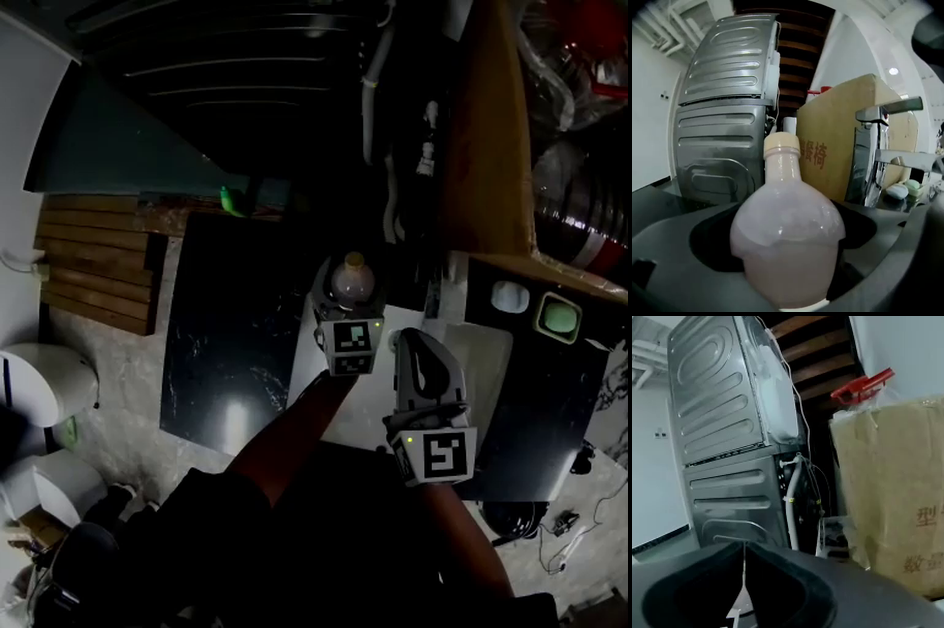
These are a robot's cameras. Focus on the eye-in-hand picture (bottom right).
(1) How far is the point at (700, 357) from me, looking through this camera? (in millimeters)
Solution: 507 millimeters
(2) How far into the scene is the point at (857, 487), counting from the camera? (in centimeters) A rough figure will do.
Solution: 25 centimeters
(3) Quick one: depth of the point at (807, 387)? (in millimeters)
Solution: 1826 millimeters
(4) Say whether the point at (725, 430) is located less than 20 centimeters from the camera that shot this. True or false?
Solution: false
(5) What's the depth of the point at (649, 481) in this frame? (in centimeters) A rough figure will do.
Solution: 148 centimeters
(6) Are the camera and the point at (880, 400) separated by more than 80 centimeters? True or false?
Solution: false
